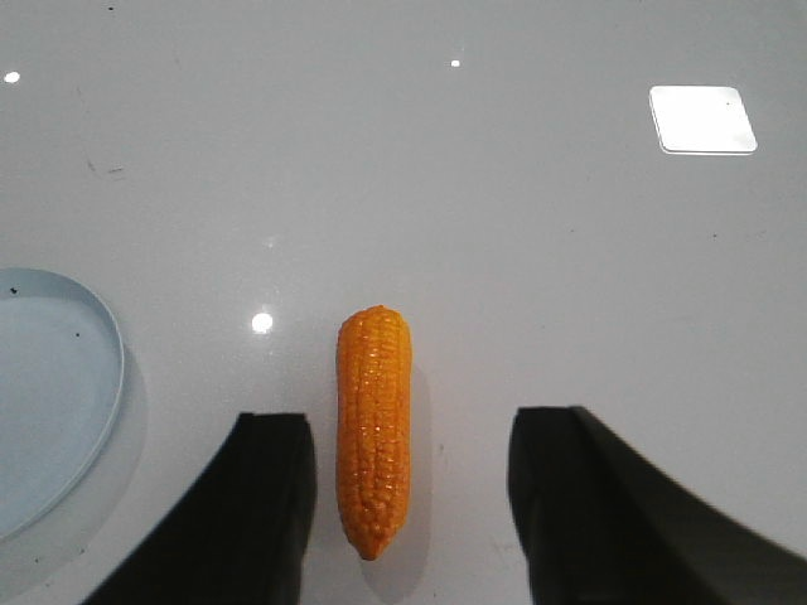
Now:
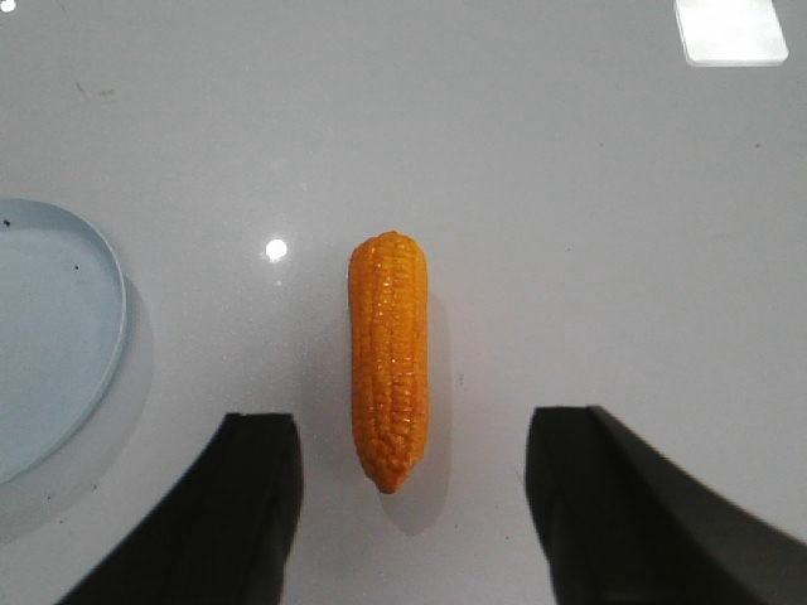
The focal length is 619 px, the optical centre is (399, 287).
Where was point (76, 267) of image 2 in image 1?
[77, 335]
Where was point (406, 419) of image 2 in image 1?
[388, 485]
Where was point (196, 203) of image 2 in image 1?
[195, 276]
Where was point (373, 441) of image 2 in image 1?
[357, 507]
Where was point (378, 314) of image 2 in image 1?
[365, 383]
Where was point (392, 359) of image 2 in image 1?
[377, 427]
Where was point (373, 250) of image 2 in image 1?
[361, 323]
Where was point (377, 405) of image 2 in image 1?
[361, 471]
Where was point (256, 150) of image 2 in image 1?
[254, 228]
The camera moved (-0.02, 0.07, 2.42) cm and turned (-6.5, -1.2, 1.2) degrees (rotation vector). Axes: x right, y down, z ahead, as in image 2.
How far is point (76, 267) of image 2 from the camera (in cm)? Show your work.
In image 1: (77, 335)
Lens distortion: small
With the camera's turn undone = (77, 335) rotated by (6.5, 1.2, -1.2) degrees = (95, 271)
Shift in x = 95 - 76 = 19 px
Pixels from centre = 95 - 399 = -304 px
Depth = (focal length * move right - pixels from centre * move ahead) / shift = (619 * (-0.02) - (-304) * 2.42) / 19 = (-12.38 - (-735.68)) / 19 = 723.3 / 19 = 38.1 cm
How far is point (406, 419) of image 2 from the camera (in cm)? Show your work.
In image 1: (388, 485)
Lens distortion: small
With the camera's turn undone = (388, 485) rotated by (6.5, 1.2, -1.2) degrees = (404, 410)
Shift in y = 410 - 419 = -9 px, too small to triangulate
Depth ≈ 28.6 cm
